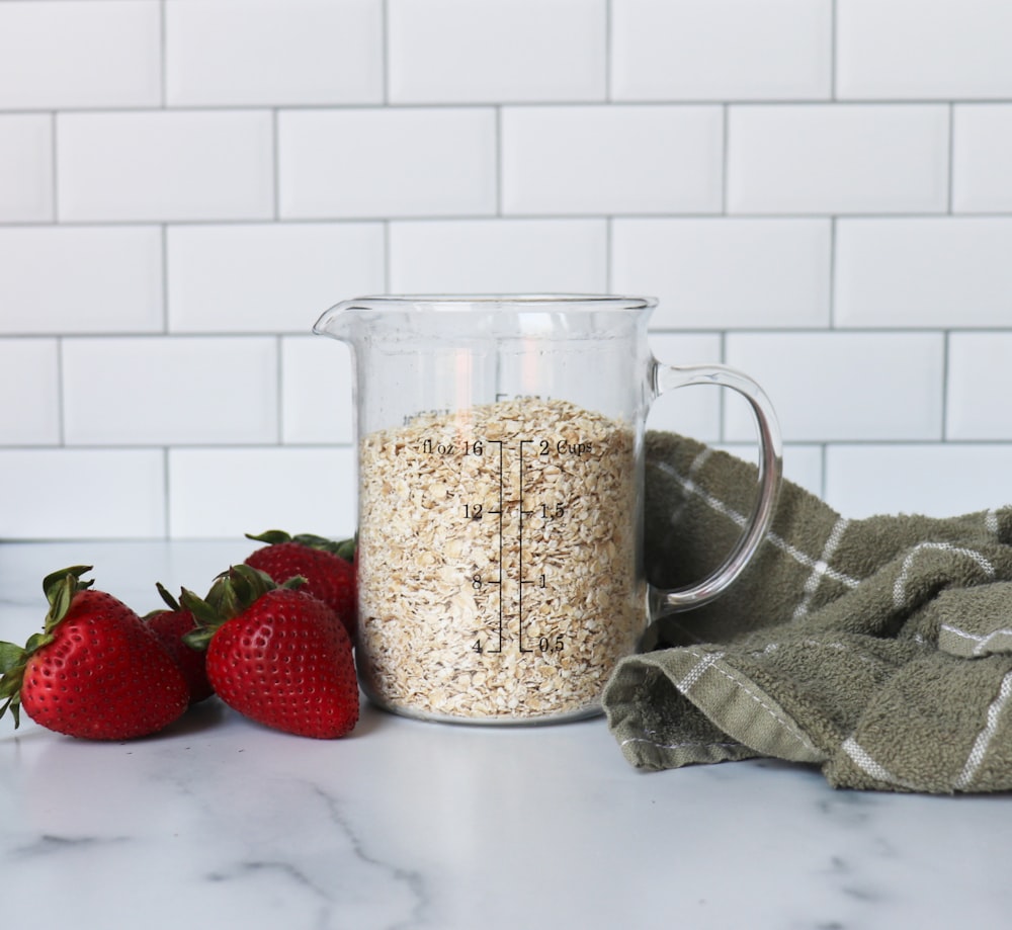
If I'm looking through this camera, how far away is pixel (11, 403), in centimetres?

89.3 centimetres

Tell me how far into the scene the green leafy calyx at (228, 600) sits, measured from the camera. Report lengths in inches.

22.1 inches

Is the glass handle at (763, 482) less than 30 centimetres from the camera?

No

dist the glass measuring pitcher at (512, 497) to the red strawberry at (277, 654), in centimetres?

8.5 centimetres

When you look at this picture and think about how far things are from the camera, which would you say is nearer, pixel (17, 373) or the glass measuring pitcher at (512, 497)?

The glass measuring pitcher at (512, 497)

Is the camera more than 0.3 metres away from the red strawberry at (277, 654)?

Yes

